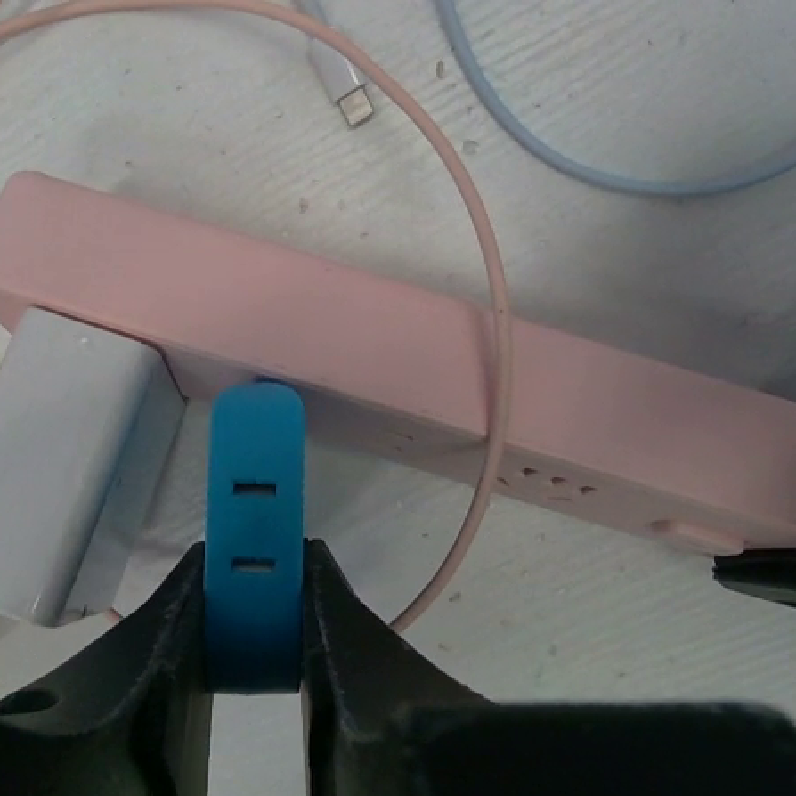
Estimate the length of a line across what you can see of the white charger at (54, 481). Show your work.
Physical span ≈ 5.3 cm
Edges: (3, 614), (112, 333)
Apparent span = √((112 − 3)² + (614 − 333)²) = 301 px
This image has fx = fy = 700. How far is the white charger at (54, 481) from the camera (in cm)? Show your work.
Depth = focal length × physical span ÷ apparent span = 700 × 5.3 ÷ 301 = 12.3 cm
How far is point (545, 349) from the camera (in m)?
0.134
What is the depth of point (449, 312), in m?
0.134
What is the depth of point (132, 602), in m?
0.199
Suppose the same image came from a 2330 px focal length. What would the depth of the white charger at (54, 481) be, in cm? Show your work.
Depth = focal length × physical span ÷ apparent span = 2330 × 5.3 ÷ 301 = 41.0 cm
